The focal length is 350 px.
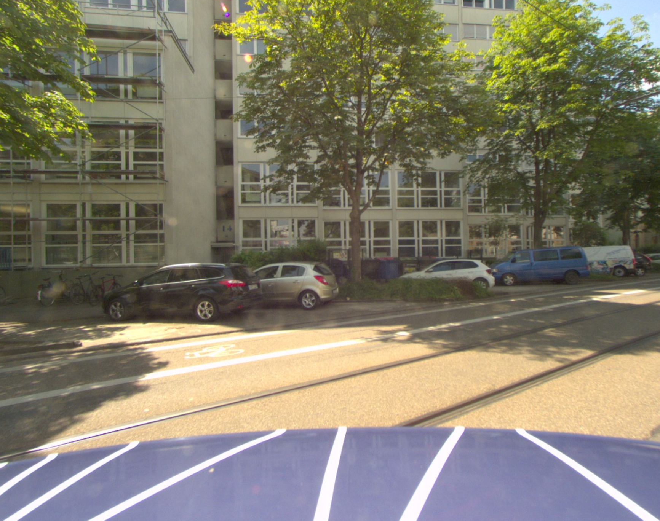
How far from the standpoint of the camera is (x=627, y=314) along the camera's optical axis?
8.95 metres

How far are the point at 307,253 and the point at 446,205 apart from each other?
1486cm

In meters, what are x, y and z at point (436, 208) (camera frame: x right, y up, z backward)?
(8.07, 3.93, -25.72)

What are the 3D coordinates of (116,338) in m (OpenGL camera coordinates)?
(-4.68, -1.72, -7.87)

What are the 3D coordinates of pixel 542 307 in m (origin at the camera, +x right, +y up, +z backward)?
(6.72, -1.47, -10.68)

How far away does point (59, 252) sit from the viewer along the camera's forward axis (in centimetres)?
1577

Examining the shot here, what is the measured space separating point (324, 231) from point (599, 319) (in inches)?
728

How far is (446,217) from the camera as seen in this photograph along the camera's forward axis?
25601mm

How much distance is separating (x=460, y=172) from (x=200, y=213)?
18.6 meters

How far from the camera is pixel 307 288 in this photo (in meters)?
10.4

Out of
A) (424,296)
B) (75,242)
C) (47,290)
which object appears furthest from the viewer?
(75,242)

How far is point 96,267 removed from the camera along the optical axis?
15.7m

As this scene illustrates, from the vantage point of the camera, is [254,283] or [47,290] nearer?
[254,283]

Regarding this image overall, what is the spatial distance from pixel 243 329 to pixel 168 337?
1.62 metres

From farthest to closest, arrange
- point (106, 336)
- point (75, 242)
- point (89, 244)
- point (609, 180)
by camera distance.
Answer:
1. point (609, 180)
2. point (75, 242)
3. point (89, 244)
4. point (106, 336)

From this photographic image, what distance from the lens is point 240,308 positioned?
8.75 m

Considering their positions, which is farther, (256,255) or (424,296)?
(256,255)

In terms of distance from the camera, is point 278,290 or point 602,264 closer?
point 278,290

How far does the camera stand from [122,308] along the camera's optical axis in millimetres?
9357

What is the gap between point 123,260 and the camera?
15.8m

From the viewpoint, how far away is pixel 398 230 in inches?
1178

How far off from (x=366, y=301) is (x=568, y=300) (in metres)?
7.19

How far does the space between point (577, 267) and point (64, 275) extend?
22.9 meters
